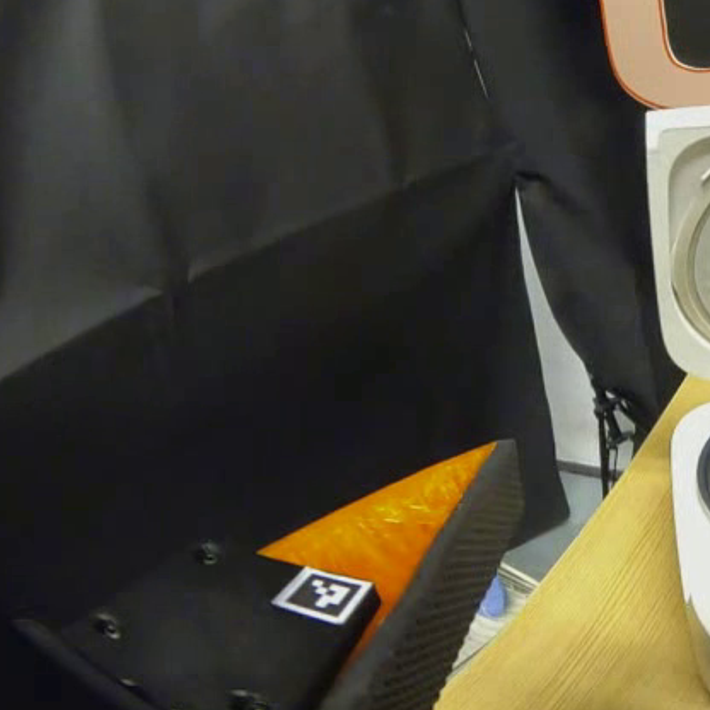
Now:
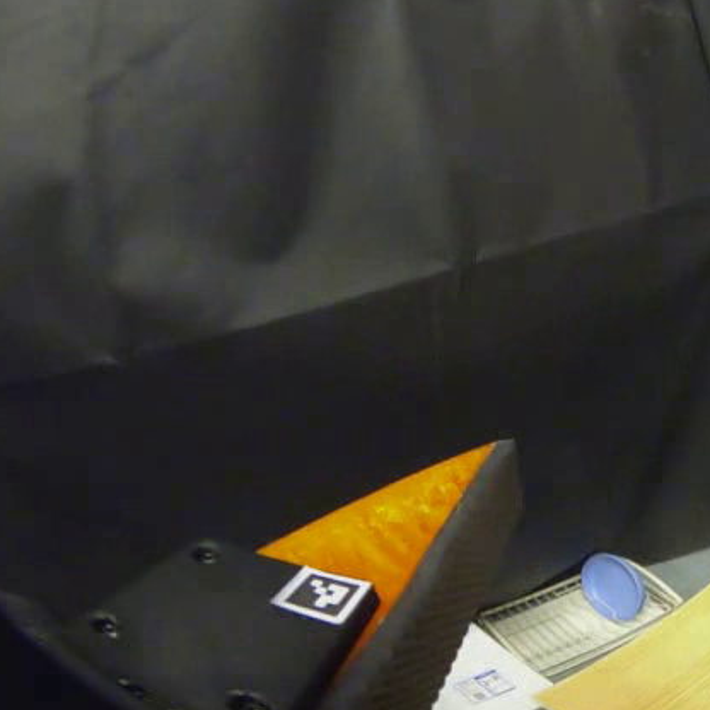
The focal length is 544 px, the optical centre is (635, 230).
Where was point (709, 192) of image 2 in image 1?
[468, 157]
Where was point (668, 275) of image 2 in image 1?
[426, 257]
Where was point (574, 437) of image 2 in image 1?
[362, 446]
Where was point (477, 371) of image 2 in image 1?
[225, 397]
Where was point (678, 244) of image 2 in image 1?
[433, 222]
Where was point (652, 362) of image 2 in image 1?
[430, 352]
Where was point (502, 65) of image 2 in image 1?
[209, 48]
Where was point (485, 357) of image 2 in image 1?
[229, 381]
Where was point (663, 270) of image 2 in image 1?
[419, 253]
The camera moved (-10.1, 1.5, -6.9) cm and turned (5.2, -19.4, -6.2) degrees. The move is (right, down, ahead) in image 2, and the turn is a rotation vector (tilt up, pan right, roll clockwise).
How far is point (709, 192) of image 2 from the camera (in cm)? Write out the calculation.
Match in image 1: (468, 157)
Lens distortion: too large to triangulate
Depth by eye ≈ 100.9 cm
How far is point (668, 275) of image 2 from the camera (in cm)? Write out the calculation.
Match in image 1: (426, 257)
Lens distortion: too large to triangulate
Depth by eye ≈ 90.2 cm
